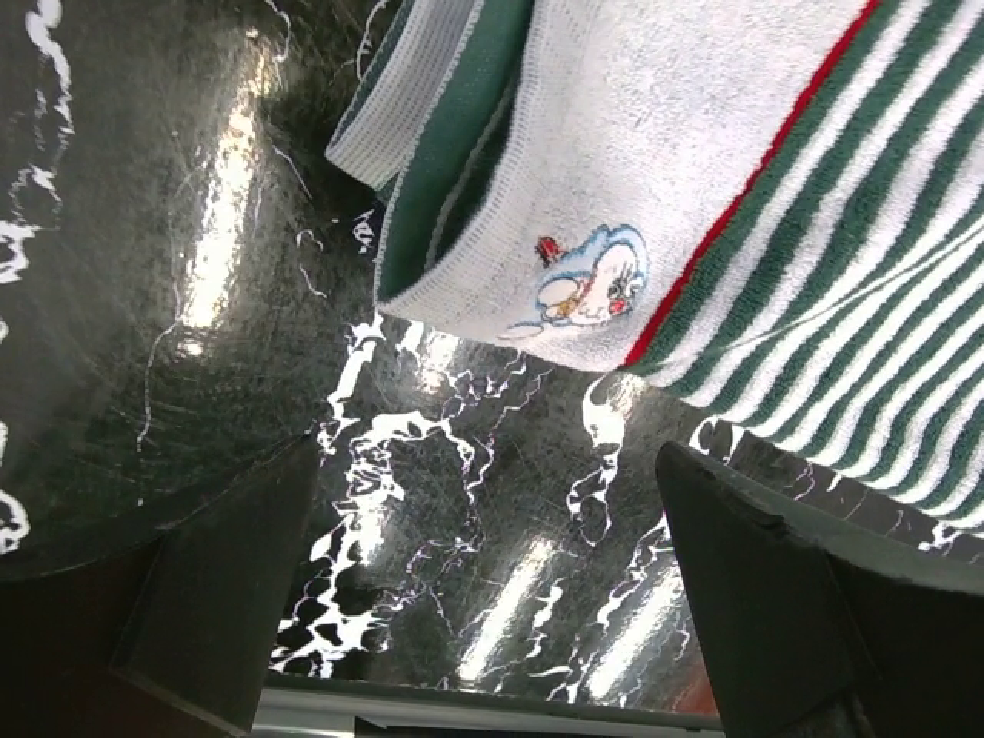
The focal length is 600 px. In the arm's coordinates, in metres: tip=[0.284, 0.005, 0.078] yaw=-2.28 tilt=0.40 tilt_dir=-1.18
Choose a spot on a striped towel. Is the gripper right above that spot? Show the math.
Striped towel: pixel (715, 199)
Going straight down, the gripper lands at: (450, 332)
Error right in the image ~ 0.076 m
Error up in the image ~ 0.051 m
Image right, in the arm's axes = (cos(yaw), sin(yaw)) = (cos(-2.28), sin(-2.28)) = (-0.651, -0.759)
Image up, in the arm's axes = (-sin(yaw), cos(yaw)) = (0.759, -0.651)
Move = error right * image right + error up * image up = 0.076 * (-0.651, -0.759) + 0.051 * (0.759, -0.651) = (-0.011, -0.091) m
Target = tip + move = (0.284, 0.005) + (-0.011, -0.091) = (0.273, -0.086) m
Length of the move = sqrt((-0.011)**2 + (-0.091)**2) = 0.092 m
Lined up (within 0.02 m)? 0.092 >= 0.02, so no
